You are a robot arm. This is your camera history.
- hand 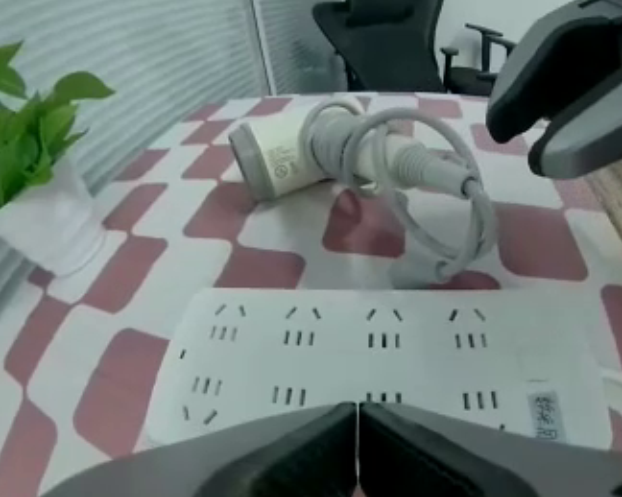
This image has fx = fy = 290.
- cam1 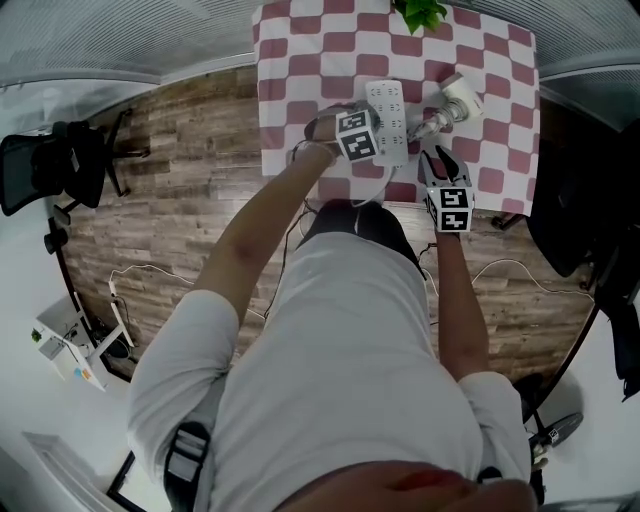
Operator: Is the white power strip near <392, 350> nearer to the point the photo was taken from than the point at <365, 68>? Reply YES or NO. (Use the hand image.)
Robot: YES
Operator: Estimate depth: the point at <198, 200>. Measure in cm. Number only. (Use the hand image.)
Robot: 30.3
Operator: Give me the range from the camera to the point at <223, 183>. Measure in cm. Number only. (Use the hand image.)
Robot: 31.9
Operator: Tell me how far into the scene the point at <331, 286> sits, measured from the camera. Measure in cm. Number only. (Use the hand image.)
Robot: 19.7
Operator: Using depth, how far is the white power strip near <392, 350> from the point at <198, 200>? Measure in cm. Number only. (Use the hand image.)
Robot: 25.6
